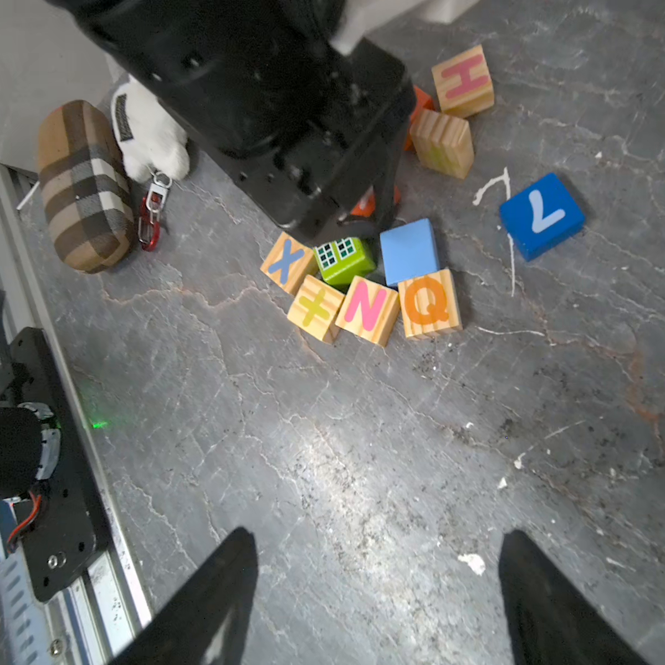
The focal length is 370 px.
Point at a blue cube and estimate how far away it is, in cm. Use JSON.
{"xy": [408, 243], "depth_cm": 20.7}
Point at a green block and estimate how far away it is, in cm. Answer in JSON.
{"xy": [344, 259], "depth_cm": 21.4}
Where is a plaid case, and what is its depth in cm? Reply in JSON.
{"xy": [82, 174], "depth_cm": 29.4}
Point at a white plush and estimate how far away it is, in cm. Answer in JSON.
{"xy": [153, 142], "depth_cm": 27.8}
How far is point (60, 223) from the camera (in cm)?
28.6
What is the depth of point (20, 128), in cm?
39.6
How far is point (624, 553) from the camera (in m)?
0.16
